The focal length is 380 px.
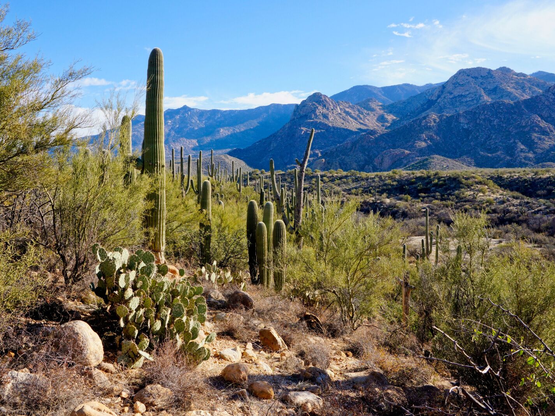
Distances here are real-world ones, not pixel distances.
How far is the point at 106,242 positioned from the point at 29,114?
217cm

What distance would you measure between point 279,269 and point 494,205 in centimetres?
2347

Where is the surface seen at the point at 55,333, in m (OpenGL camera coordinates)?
(-2.32, -1.31, -3.97)

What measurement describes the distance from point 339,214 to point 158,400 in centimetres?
705

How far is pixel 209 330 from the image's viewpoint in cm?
609

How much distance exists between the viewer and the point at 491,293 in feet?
18.3

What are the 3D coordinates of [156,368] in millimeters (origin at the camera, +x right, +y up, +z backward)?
(-1297, -1717, -4089)

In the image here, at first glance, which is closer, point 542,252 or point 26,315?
point 26,315

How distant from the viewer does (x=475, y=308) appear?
215 inches

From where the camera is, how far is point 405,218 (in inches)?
1125

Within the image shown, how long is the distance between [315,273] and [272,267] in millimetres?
1829

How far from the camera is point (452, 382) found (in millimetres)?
5312

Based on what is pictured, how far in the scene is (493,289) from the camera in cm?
562

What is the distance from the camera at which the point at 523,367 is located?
14.4ft

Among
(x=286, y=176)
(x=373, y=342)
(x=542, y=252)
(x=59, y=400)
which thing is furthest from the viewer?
(x=286, y=176)

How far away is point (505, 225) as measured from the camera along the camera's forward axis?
2464 centimetres

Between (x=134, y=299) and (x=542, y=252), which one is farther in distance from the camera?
(x=542, y=252)

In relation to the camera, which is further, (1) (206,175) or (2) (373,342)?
(1) (206,175)

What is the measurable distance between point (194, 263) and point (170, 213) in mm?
1820

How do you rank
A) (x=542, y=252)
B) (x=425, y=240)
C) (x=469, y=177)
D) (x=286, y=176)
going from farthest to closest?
1. (x=286, y=176)
2. (x=469, y=177)
3. (x=425, y=240)
4. (x=542, y=252)

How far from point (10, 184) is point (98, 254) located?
2.22 m

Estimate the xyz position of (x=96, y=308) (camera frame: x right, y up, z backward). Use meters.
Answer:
(-2.47, -1.36, -5.17)

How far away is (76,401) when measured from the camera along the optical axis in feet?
10.8
